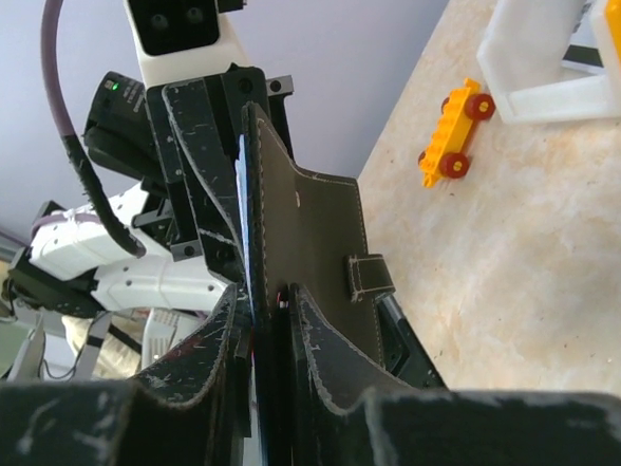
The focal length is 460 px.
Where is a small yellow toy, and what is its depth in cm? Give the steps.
Location: (468, 105)
Edge pixels: (432, 186), (479, 84)
Apparent span = √((479 - 432)² + (186 - 84)²) = 112 px
Real span ≈ 11.6 cm
Depth = focal length · real span / apparent span = 460 · 11.6 / 112 = 47.6 cm
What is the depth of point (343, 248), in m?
0.198
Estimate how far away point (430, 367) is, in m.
0.421
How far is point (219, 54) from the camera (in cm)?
24.3
